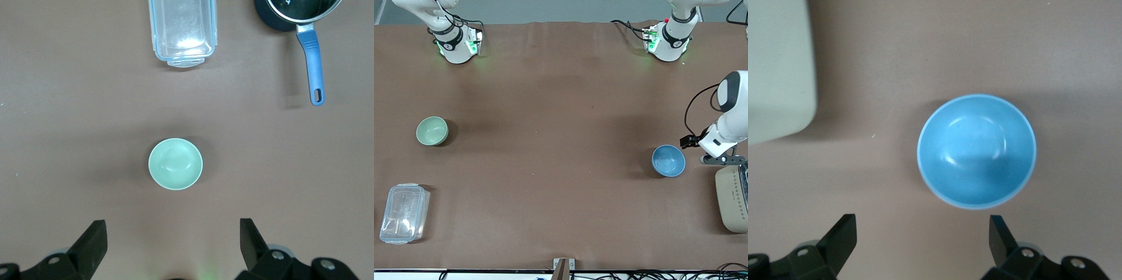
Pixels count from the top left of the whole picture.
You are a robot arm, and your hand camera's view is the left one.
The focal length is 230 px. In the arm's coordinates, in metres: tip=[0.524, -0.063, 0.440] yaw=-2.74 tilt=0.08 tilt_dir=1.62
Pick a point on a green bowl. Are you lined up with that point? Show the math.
Green bowl: pixel (175, 164)
Spot straight below the gripper: (187, 131)
Error right in the image: about -0.032 m
Error up in the image: about -0.085 m
Image right, in the arm's axes = (cos(yaw), sin(yaw)) = (cos(-2.74), sin(-2.74)) = (-0.920, -0.391)
Image up, in the arm's axes = (-sin(yaw), cos(yaw)) = (0.391, -0.920)
Move = error right * image right + error up * image up = -0.032 * (-0.920, -0.391) + (-0.085) * (0.391, -0.920) = (-0.004, 0.091) m
Target = tip + move = (0.524, -0.063) + (-0.004, 0.091) = (0.520, 0.028) m
Length of the move = sqrt((-0.004)^2 + 0.091^2) = 0.091 m
Lined up (within 0.02 m)? 0.091 >= 0.02, so no
